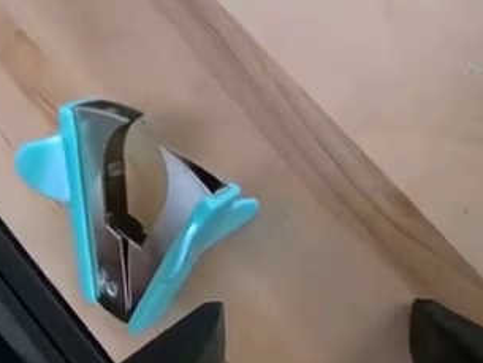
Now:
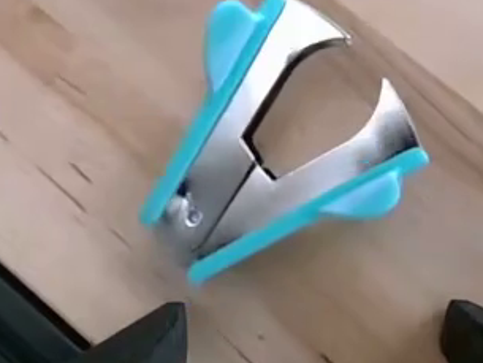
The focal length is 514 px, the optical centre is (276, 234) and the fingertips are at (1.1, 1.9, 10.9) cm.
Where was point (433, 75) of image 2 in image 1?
[327, 115]
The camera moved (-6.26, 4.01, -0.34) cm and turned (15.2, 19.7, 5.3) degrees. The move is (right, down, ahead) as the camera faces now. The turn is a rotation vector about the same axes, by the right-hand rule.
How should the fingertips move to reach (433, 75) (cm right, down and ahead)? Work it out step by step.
In image 1: (327, 115)
Lens distortion: small
Without the rotation = (327, 115) rotated by (-15.2, -19.7, -5.3) degrees = (143, 257)
Shift in x = 143 - 433 = -290 px
Pixels from centre = 143 - 276 = -133 px
Depth = (focal length × move right - pixels from centre × move ahead) / shift = (514 × (-6.26) - (-133) × (-0.34)) / (-290) = (-3217.64 - 45.22) / (-290) = -3262.86 / (-290) = 11.3 cm
Right of the camera = (x - centre x) × depth / focal length = (433 - 276) × 11.3 / 514 = 3.5 cm
Down from the camera = (y - centre y) × depth / focal length = (75 - 234) × 11.3 / 514 = -3.5 cm
Offset = (right, down, depth) - fingertips = (3.5, -3.5, 11.3) - (1.1, 1.9, 10.9) = (2.4, -5.4, 0.4) cm
Is that point where the fingertips would close? no
